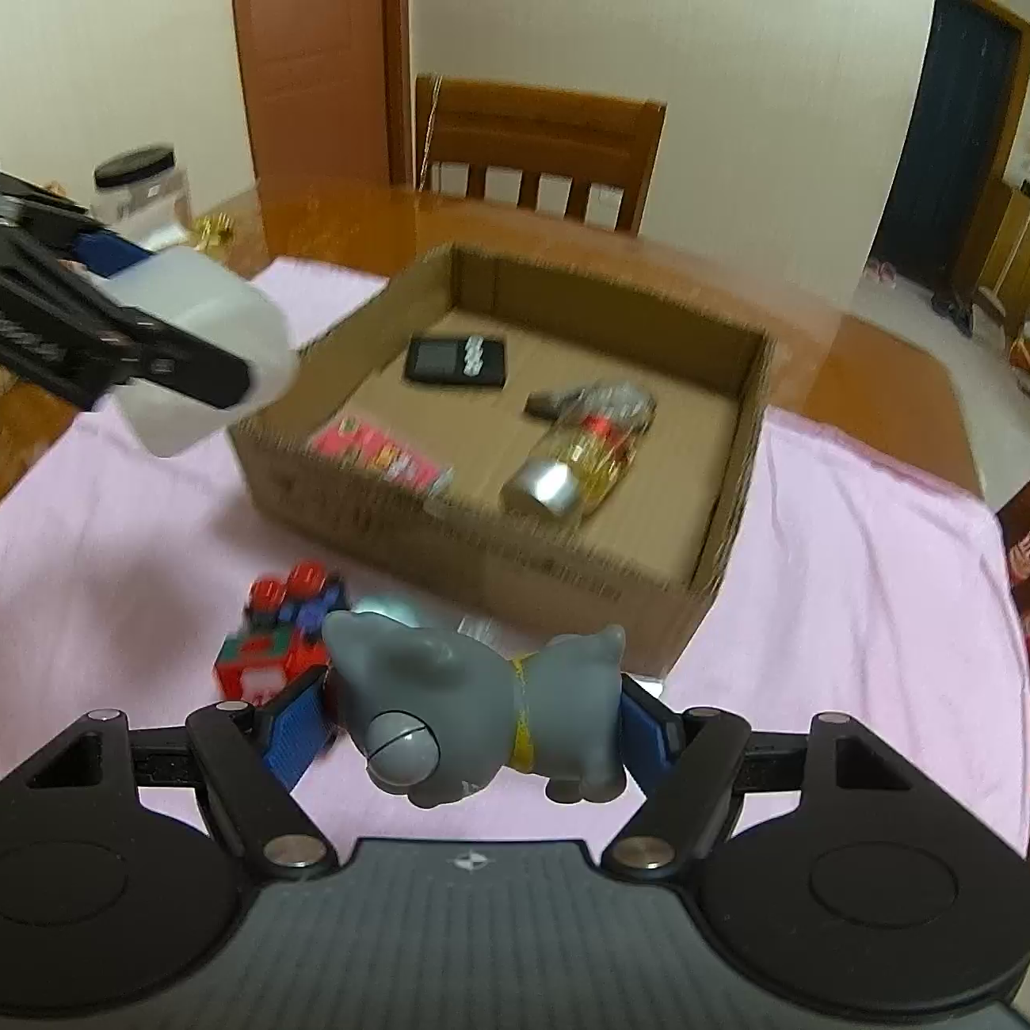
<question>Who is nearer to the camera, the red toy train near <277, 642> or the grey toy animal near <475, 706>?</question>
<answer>I'd say the grey toy animal.</answer>
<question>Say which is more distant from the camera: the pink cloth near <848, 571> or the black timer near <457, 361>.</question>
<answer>Farther: the black timer</answer>
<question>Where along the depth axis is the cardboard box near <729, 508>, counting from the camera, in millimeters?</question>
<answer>Maybe 256 millimeters.</answer>
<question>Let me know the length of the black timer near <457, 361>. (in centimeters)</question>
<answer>Best guess, 7.0 centimeters.</answer>
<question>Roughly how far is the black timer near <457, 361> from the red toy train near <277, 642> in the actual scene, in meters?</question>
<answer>About 0.236 meters, straight-line.</answer>
